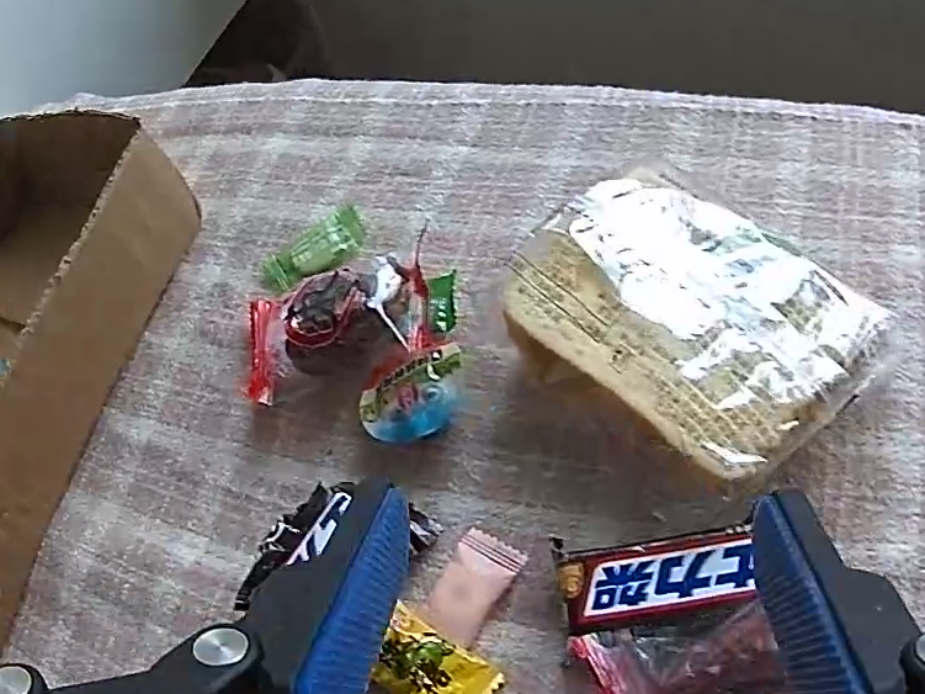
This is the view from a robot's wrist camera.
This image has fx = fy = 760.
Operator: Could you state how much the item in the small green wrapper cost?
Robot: The price of that item cannot be determined from the photo.
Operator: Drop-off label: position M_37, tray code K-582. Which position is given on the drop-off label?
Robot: Position M_37.
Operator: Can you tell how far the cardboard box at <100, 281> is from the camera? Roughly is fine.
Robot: 27 cm
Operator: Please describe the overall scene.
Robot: Several wrapped sweets and snacks are spread over a pale checked cloth, with a cardboard box at the left. A large item in clear, shiny wrapping lies to the right. Two gripper jaws with blue inner surfaces extend into view from the bottom.
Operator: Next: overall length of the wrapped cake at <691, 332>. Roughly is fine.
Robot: 11 cm
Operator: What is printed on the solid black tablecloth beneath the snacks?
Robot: The tablecloth is not solid black; it has a pale pinkish and white checked pattern.
